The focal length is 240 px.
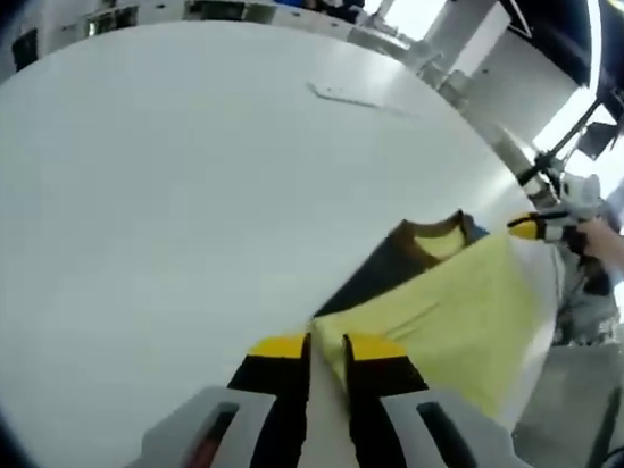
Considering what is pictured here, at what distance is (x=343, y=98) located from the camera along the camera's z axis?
0.38m

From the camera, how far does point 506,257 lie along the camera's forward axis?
28.2cm

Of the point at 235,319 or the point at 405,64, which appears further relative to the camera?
the point at 405,64

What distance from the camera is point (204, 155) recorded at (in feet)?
0.68

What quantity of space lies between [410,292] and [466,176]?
350mm

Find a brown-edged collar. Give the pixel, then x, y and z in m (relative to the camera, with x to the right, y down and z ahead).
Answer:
(434, 232), at (0.140, -0.002, 0.250)

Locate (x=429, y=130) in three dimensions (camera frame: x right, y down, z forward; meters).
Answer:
(0.256, -0.231, 0.453)

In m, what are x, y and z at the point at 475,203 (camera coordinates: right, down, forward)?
(0.285, -0.053, 0.349)

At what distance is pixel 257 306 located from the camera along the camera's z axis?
0.507 feet

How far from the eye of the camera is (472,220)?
286 millimetres

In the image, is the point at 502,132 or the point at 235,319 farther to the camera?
the point at 502,132

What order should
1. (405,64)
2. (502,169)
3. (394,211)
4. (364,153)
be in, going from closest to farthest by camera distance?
(394,211)
(364,153)
(502,169)
(405,64)

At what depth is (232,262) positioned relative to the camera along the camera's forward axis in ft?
0.54

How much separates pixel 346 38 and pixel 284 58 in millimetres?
2103

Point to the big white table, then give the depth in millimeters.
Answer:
(155, 192), 169 millimeters

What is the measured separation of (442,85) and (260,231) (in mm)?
3829

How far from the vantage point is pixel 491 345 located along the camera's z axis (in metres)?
0.18

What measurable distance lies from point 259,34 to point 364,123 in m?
0.48

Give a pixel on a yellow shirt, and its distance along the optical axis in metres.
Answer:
(451,324), 0.185 metres

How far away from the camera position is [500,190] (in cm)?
45.9
